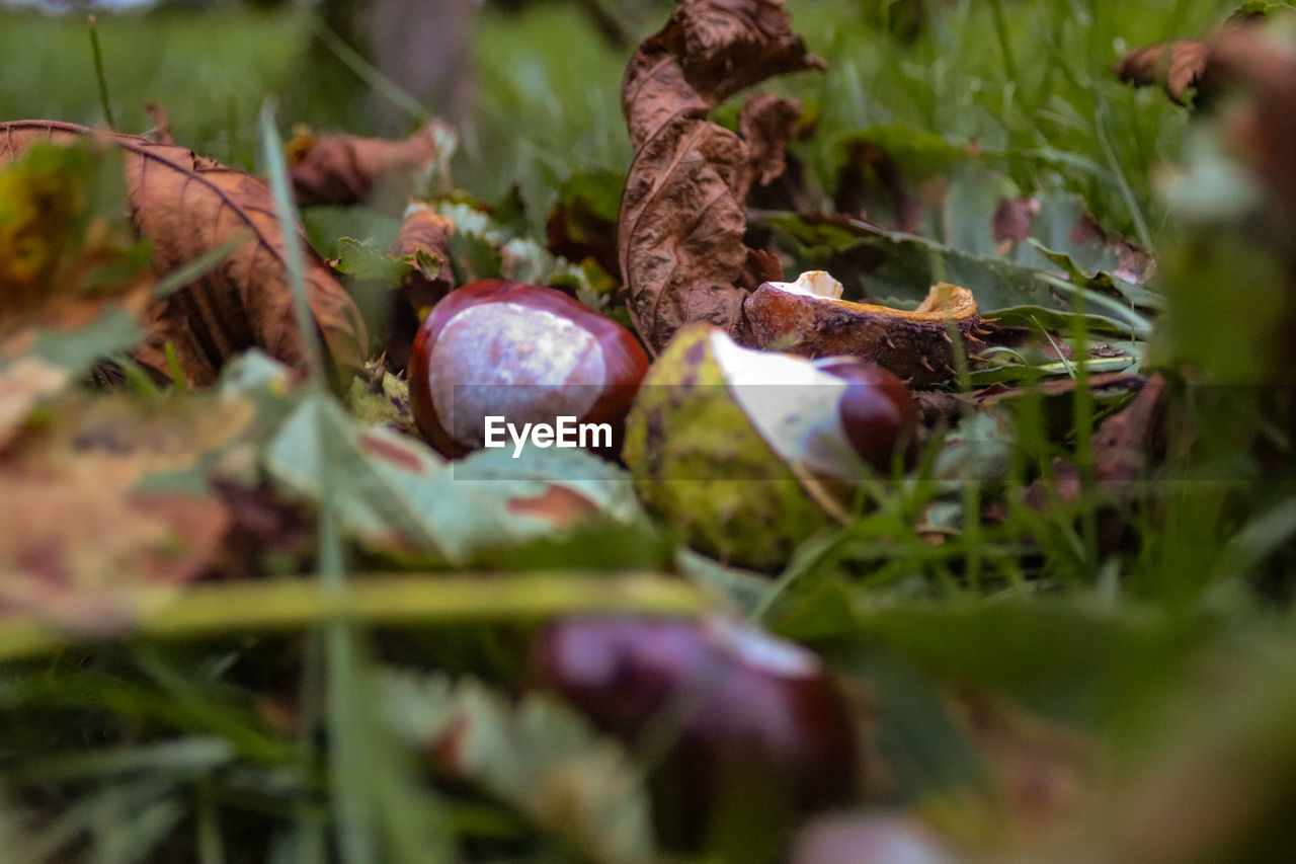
[request] I need to know: is the cracked chestnut husk at (x=759, y=442) over 100 mm from the camera? Answer yes or no.
[reply] yes
[request] Depth reading at the green leaf at (x=442, y=489)?
[reply] roughly 188 mm
[request] Check which of the shiny brown conker at (x=518, y=365) and the curled dry leaf at (x=420, y=280) is farther from the camera.
[reply] the curled dry leaf
[request] For this image, determine the depth of the horse chestnut at (x=709, y=719).
[reply] roughly 159 mm
[request] Distance of the point at (x=213, y=429) from the lens?
[reply] roughly 185 mm
[request] For this image, determine the depth of the point at (x=660, y=186).
[reply] roughly 269 mm
[request] Say the depth of the point at (x=243, y=546).
[reply] roughly 178 mm
